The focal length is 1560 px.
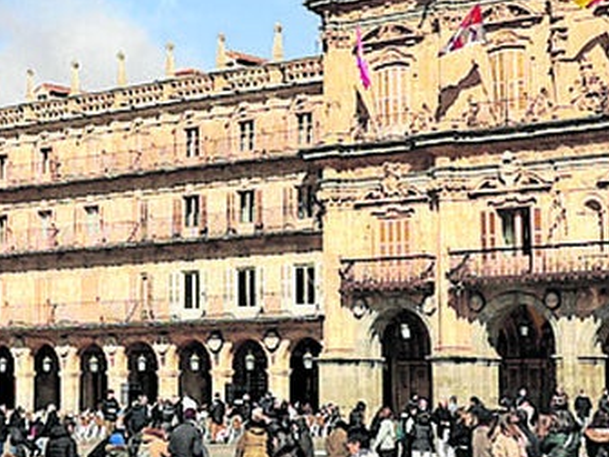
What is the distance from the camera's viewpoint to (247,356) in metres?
58.3

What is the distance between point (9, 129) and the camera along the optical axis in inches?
2636

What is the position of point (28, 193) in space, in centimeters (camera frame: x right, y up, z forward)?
(-1134, 147, 6557)

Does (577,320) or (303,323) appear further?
(303,323)

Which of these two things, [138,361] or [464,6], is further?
[138,361]

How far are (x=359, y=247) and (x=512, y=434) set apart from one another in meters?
28.7

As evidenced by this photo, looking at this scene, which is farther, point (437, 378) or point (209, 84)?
point (209, 84)

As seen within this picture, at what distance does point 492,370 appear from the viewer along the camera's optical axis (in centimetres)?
4566

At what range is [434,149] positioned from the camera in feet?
154

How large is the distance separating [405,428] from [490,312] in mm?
12477

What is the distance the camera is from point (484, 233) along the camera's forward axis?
4596cm

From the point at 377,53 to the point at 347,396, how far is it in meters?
10.7

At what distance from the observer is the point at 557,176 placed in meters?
44.4

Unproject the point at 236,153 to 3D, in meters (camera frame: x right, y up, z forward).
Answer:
(-2.53, 2.82, 58.97)

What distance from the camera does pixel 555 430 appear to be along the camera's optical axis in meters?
20.1

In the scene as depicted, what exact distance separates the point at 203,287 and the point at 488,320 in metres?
16.2

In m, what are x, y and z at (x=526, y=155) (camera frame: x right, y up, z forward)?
(6.44, 2.13, 45.01)

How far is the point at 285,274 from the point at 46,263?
1227cm

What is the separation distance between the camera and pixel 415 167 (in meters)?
47.5

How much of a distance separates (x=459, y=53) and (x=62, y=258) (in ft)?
75.7

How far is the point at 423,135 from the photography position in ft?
154
